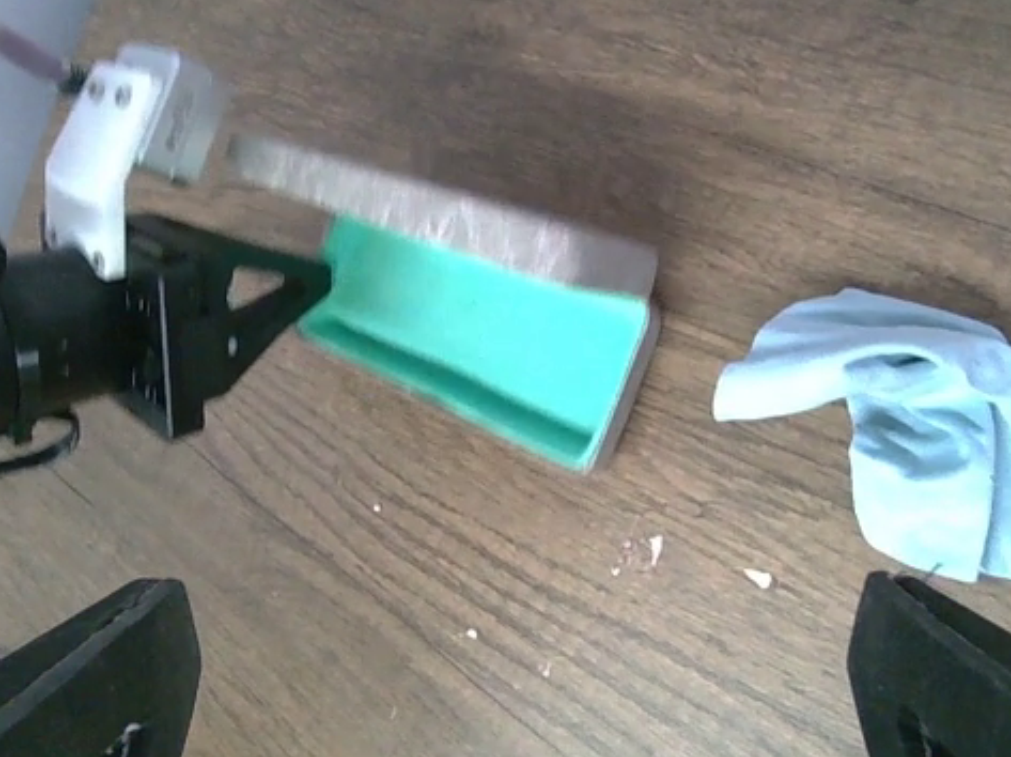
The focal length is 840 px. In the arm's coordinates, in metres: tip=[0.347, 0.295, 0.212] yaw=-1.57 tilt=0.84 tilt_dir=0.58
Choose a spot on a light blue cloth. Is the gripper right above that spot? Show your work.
Light blue cloth: pixel (999, 465)
Where the gripper would land: (852, 559)
Gap right in the picture ≈ 0.043 m
Gap up in the picture ≈ 0.027 m
Picture right, in the arm's axes = (cos(yaw), sin(yaw)) = (cos(-1.57), sin(-1.57)) = (0.001, -1.000)
Picture up, in the arm's axes = (-sin(yaw), cos(yaw)) = (1.000, 0.001)
Move = gap right × picture right + gap up × picture up = 0.043 × (0.001, -1.000) + 0.027 × (1.000, 0.001) = (0.027, -0.043) m
New position = tip + move = (0.347, 0.295) + (0.027, -0.043) = (0.374, 0.252) m
Distance to move = √(0.027² + (-0.043)²) = 0.051 m
Lined up (within 0.02 m)? 0.051 ≥ 0.02, so no
